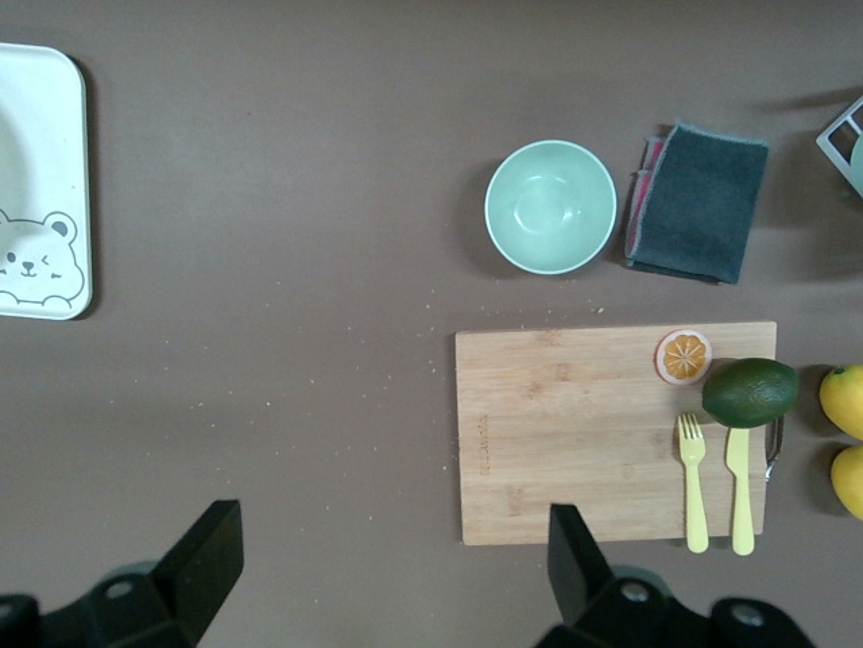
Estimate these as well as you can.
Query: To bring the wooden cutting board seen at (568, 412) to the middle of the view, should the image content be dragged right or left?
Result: Left
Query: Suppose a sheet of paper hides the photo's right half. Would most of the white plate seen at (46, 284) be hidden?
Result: No
